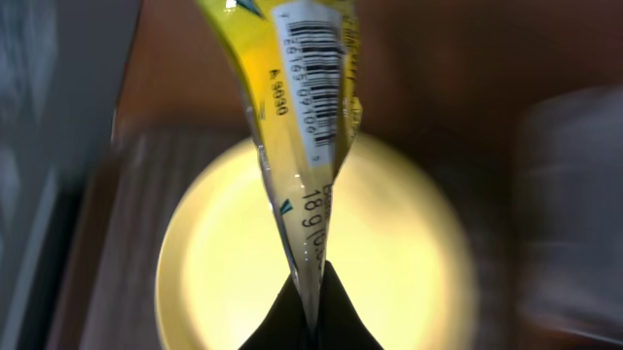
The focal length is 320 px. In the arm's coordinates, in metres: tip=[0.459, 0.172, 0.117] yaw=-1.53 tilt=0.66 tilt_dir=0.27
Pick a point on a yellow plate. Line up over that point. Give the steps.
Yellow plate: at (396, 251)
Where the gripper would land: (340, 263)
Gap right in the image ≈ 0.035 m
Gap up in the image ≈ 0.009 m
Image right, in the arm's axes = (cos(yaw), sin(yaw)) = (cos(-1.53), sin(-1.53)) = (0.041, -0.999)
Image up, in the arm's axes = (-sin(yaw), cos(yaw)) = (0.999, 0.041)
Move = gap right · image right + gap up · image up = 0.035 · (0.041, -0.999) + 0.009 · (0.999, 0.041) = (0.010, -0.035) m
Target = tip + move = (0.459, 0.172) + (0.010, -0.035) = (0.469, 0.137) m
Length of the move = √(0.010² + (-0.035)²) = 0.036 m
Lined up before the move (within 0.02 m)? 0.036 ≥ 0.02, so no
